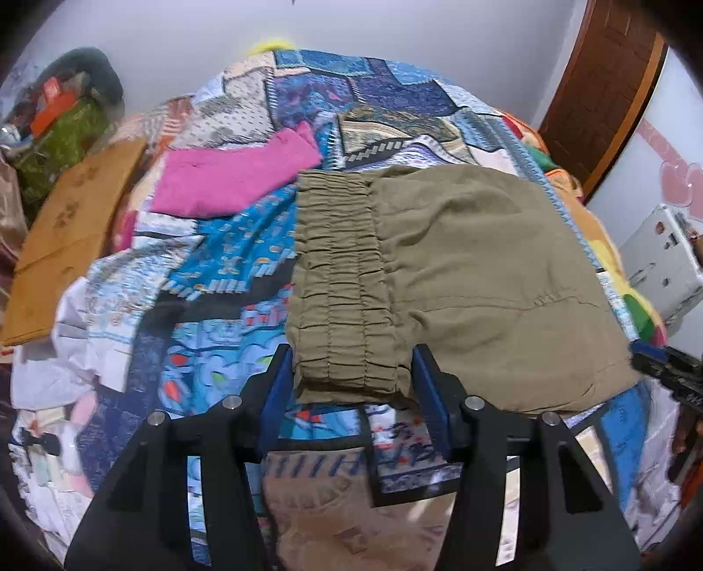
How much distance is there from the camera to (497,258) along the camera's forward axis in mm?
152

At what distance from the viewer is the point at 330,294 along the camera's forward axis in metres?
0.13

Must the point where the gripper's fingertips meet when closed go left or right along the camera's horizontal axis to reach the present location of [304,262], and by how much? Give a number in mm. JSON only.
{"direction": "left", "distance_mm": 26}

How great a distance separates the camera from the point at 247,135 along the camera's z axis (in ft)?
1.35

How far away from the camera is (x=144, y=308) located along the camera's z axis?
197 mm

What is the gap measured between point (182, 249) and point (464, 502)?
311 millimetres

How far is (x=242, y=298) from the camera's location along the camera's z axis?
0.733 ft

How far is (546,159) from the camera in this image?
41.7 centimetres

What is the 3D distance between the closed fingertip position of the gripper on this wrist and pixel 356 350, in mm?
17

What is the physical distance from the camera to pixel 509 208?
0.18 meters

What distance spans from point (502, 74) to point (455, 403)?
2189 millimetres

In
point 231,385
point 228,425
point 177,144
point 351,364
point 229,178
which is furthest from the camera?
point 177,144

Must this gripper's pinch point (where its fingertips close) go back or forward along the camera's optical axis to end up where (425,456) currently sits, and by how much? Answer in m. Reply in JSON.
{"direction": "back", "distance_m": 0.021}

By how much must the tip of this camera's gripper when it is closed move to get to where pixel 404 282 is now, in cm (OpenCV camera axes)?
(2.6, -3.5, 0.5)

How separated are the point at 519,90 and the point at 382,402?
236.7 centimetres

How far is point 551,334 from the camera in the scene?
0.417 feet

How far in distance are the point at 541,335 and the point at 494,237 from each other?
7.0cm

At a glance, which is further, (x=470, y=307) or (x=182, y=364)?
(x=182, y=364)

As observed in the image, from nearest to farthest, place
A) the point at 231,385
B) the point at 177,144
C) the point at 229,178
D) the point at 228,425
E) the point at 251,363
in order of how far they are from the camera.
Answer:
the point at 228,425 < the point at 251,363 < the point at 231,385 < the point at 229,178 < the point at 177,144

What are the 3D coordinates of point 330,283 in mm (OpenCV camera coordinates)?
(-11, 1, 137)

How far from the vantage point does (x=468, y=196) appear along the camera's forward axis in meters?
0.17

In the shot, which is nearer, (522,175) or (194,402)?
(194,402)

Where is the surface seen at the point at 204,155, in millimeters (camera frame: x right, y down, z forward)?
(-238, -204, 353)

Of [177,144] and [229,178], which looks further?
[177,144]

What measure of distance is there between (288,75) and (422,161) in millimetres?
447

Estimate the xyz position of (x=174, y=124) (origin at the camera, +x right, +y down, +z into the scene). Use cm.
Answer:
(-53.3, -47.3, 57.0)

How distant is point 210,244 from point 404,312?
0.739 feet
